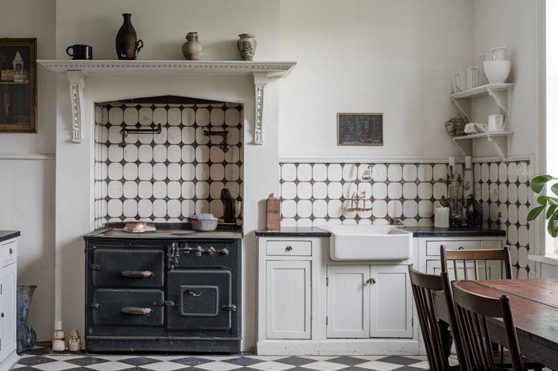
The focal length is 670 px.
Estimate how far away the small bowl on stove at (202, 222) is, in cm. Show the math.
Edges: (190, 222), (218, 222)
Real size ≈ 22.7 cm
Size in pixels = 218 − 190 = 28 px
Depth = focal length × real size / size in pixels = 670 × 22.7 / 28 = 543.2 cm
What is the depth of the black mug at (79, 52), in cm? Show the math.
Edges: (65, 51), (92, 52)
Real size ≈ 20.4 cm
Size in pixels = √((92 − 65)² + (52 − 51)²) = 27 px
Depth = focal length × real size / size in pixels = 670 × 20.4 / 27 = 506.2 cm
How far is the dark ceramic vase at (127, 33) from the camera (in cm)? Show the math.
Edges: (129, 13), (129, 60)
Real size ≈ 35.6 cm
Size in pixels = 60 − 13 = 47 px
Depth = focal length × real size / size in pixels = 670 × 35.6 / 47 = 507.5 cm
